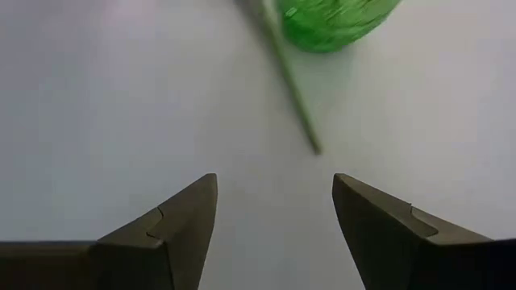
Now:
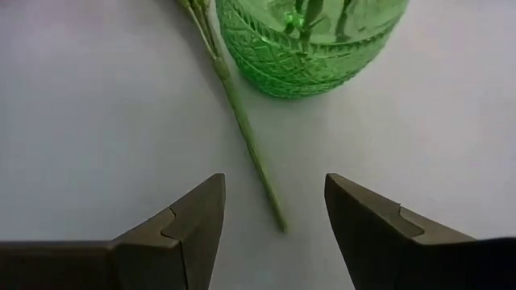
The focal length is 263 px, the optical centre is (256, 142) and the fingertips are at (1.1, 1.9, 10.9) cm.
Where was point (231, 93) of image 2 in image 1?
[277, 48]
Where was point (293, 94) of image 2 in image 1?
[327, 43]
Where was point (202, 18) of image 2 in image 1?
out of view
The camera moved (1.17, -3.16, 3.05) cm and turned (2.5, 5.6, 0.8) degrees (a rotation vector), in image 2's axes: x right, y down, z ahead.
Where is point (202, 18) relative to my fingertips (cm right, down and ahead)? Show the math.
Match in image 1: out of view, so can't triangulate
Depth by eye ≈ 14.8 cm
Right of the camera = (x − centre x) × depth / focal length = (202 − 256) × 14.8 / 263 = -3.0 cm
Down from the camera = (y − centre y) × depth / focal length = (18 − 142) × 14.8 / 263 = -7.0 cm
From the fingertips = (right, down, depth) − fingertips = (-3.0, -7.0, 14.8) − (1.1, 1.9, 10.9) = (-4.1, -8.9, 3.9) cm
Between the fingers? no
